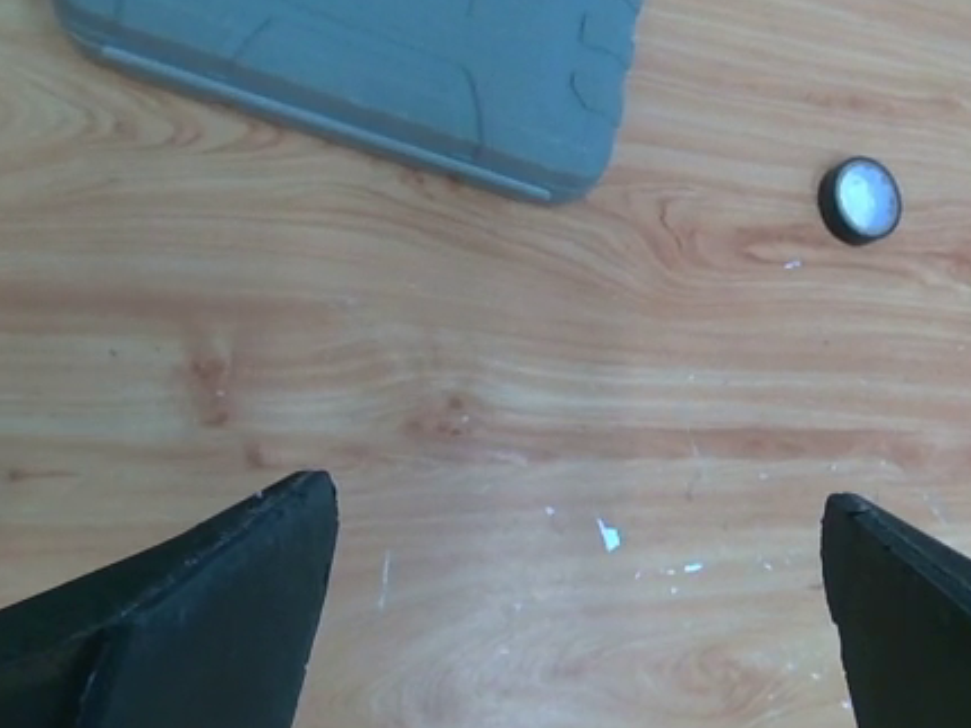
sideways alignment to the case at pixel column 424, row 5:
60 millimetres left
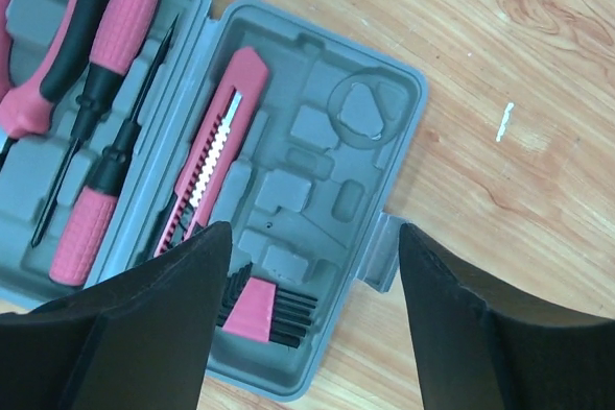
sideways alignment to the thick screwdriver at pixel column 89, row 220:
123 millimetres left
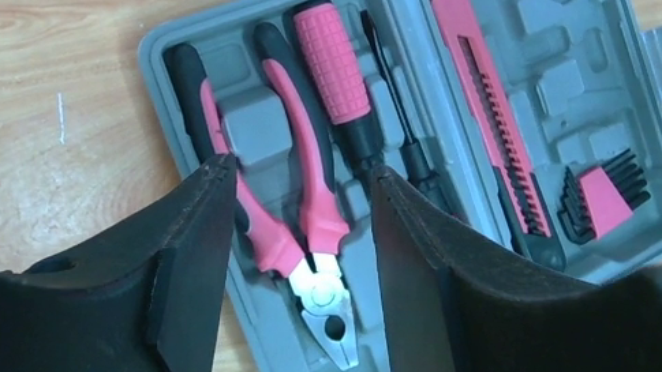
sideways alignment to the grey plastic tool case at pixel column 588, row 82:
156 millimetres right
